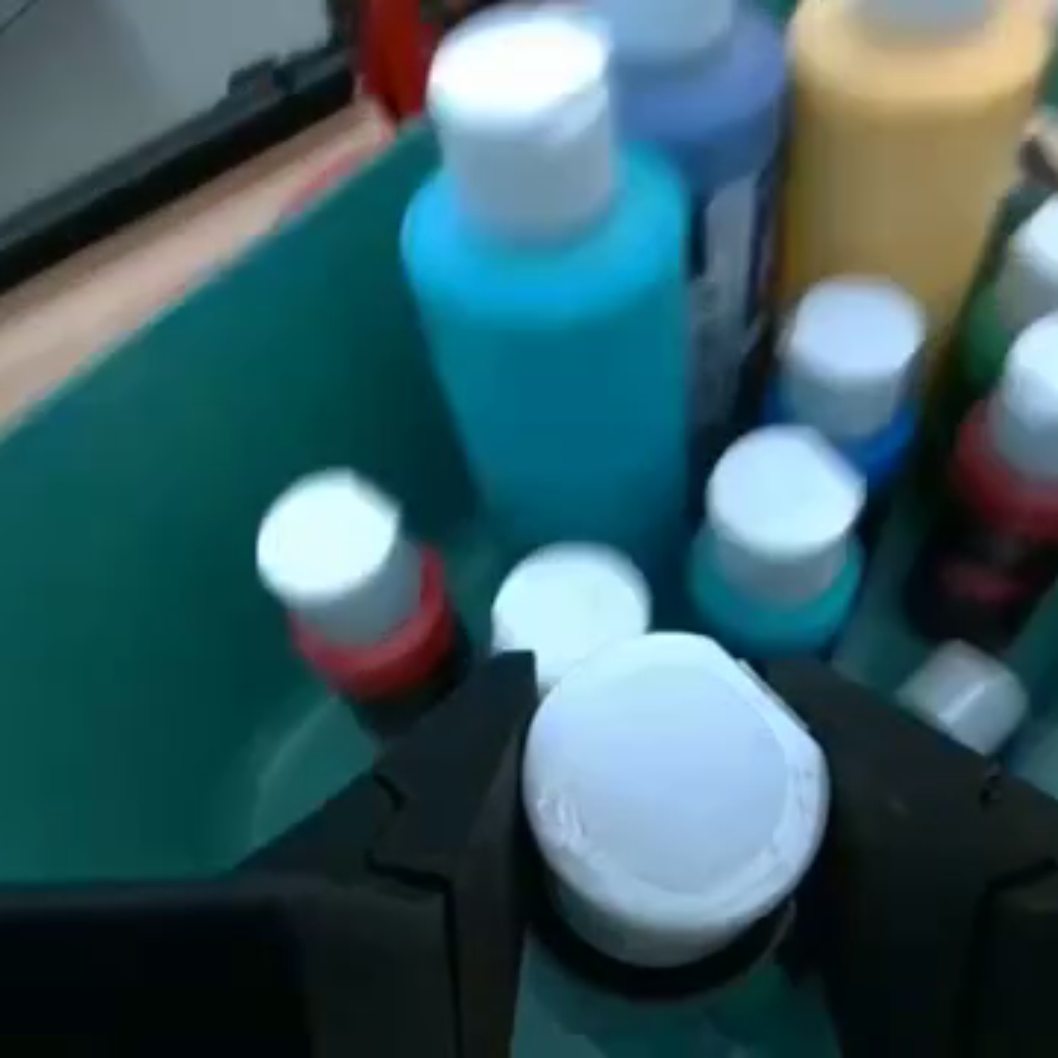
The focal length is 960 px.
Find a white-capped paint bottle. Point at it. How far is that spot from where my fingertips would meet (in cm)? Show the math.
Where the fingertips would meet: pixel (657, 703), depth ≈ 11.0 cm
White-capped paint bottle: pixel (671, 794), depth ≈ 8.2 cm
Forward = object depth - fingertip depth = 8.2 - 11.0 = -2.8 cm
Right of the fingertips ≈ -0.1 cm
Down from the fingertips ≈ 0.3 cm
Total distance = √(forward² + right² + down²) = √((-2.8)² + (-0.1)² + 0.3²) = 2.8 cm
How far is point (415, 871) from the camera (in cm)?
6.1
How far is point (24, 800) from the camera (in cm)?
18.2
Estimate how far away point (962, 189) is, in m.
0.188
